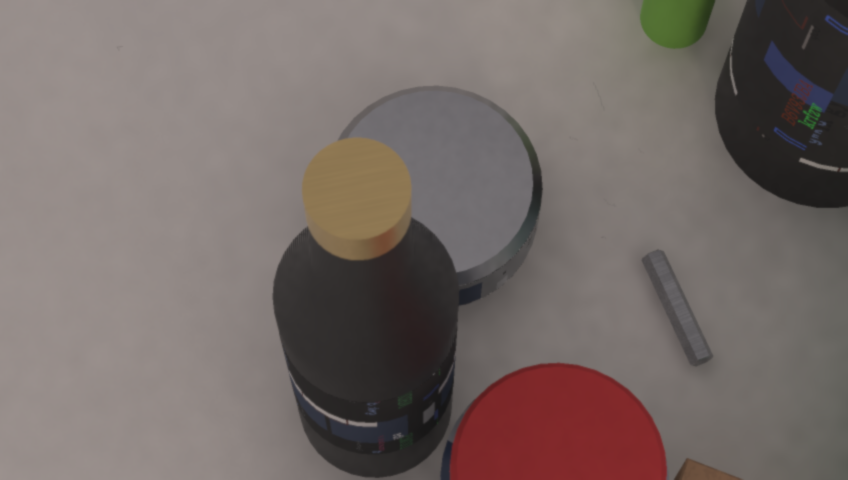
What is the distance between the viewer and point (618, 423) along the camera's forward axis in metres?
0.60

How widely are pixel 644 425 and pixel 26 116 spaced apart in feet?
1.01

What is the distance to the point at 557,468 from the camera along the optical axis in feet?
1.94

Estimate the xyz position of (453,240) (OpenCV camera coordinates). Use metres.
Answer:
(0.011, 0.000, 0.704)

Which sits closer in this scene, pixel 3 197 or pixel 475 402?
pixel 475 402

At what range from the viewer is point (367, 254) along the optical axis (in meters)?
0.51

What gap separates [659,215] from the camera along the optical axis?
745mm

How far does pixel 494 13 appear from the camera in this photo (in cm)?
77.6

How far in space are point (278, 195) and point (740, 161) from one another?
0.19m

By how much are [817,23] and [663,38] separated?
0.15 metres

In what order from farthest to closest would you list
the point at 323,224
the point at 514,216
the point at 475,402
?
the point at 514,216 > the point at 475,402 > the point at 323,224

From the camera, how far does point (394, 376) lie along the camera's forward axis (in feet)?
1.90

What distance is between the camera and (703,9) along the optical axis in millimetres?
741

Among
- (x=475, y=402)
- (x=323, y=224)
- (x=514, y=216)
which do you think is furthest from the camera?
(x=514, y=216)

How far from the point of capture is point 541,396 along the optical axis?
1.965ft

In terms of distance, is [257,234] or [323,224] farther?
[257,234]

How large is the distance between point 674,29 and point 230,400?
9.28 inches

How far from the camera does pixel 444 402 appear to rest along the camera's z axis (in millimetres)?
661

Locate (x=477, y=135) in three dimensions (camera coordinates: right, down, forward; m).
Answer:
(0.021, -0.041, 0.719)

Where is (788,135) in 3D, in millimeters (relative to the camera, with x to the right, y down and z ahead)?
(138, -40, 697)

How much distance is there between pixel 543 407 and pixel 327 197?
0.14 metres

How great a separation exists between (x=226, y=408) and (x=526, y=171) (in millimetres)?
149
